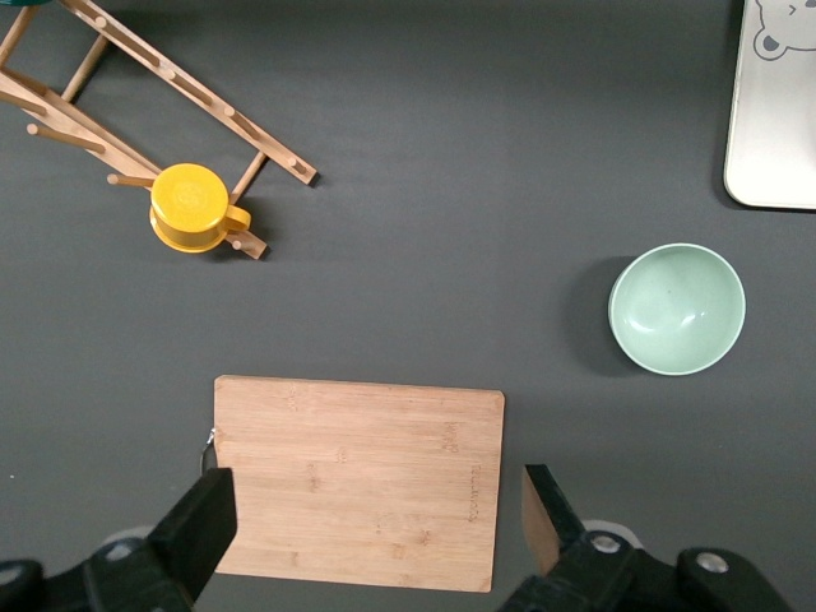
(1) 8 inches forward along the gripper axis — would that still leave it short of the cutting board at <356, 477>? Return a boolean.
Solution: True
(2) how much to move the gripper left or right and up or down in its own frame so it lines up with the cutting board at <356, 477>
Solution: It's 5.4 centimetres to the left and 16.3 centimetres down in the gripper's frame.
